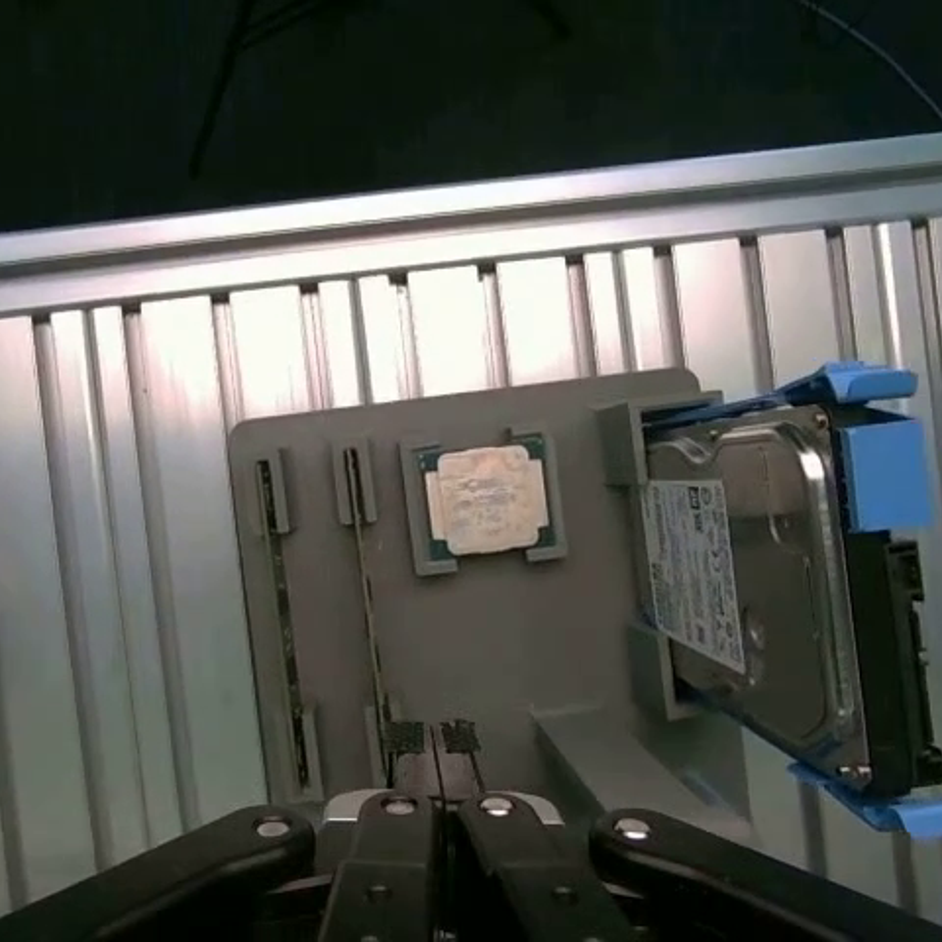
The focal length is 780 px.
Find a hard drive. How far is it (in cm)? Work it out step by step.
Pixel: (784, 607)
Edge pixels: (763, 410), (805, 763)
Apparent size = sqrt((805 - 763)^2 + (763 - 410)^2) = 355 px
True size ≈ 10.0 cm
Distance from the camera = focal length * true size / apparent size = 780 * 10.0 / 355 = 22.0 cm
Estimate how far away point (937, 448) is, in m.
0.349
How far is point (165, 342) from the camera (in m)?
0.344
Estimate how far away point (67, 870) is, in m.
0.339
